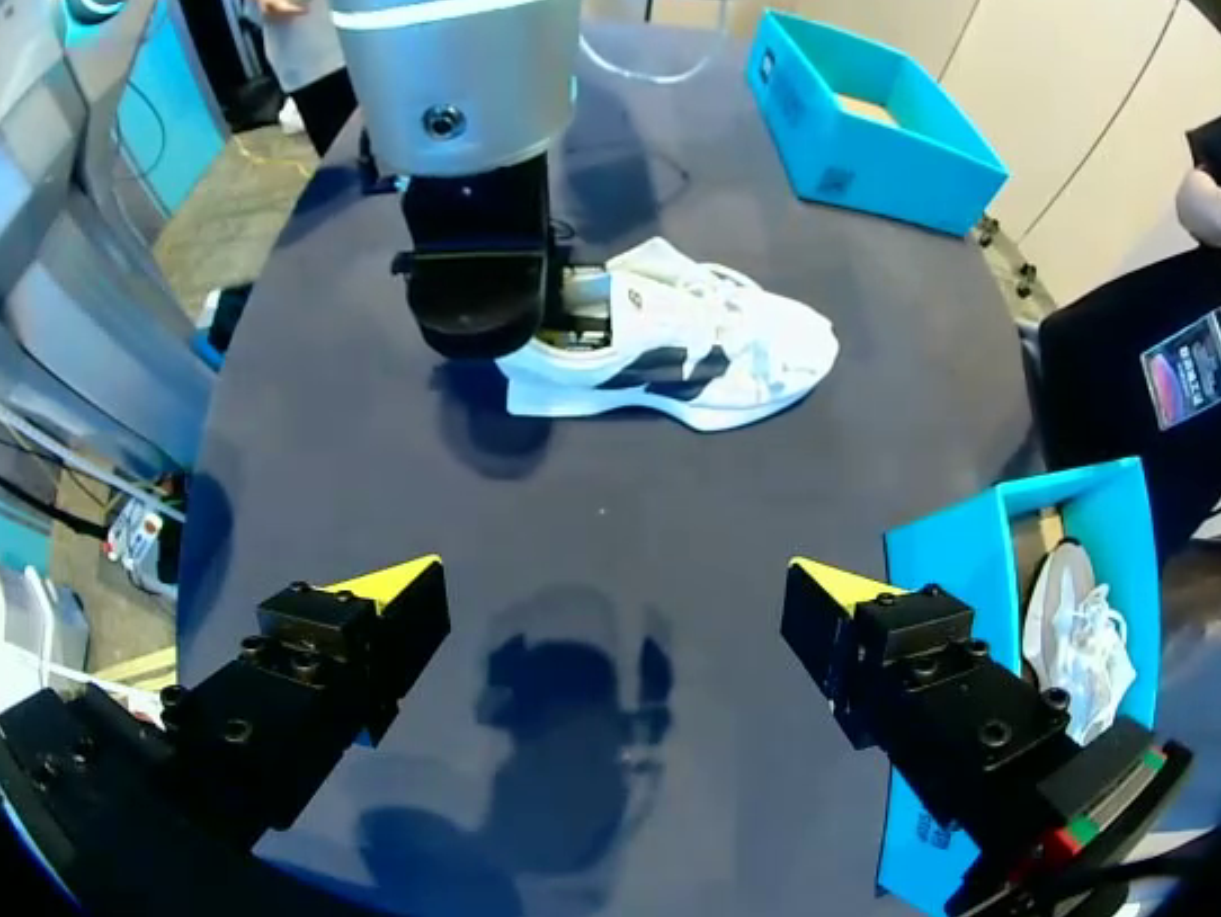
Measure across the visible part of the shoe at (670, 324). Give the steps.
Actual size ≈ 12.6 cm
Edge pixels: (663, 412), (677, 250)
Size in the image = √((677 − 663)² + (412 − 250)²) = 163 px
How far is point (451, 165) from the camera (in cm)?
16.1
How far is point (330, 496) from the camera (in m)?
0.331
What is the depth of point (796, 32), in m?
0.596
